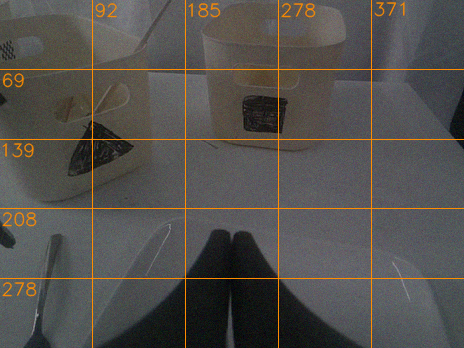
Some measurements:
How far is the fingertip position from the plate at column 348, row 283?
0.234 m in a straight line.
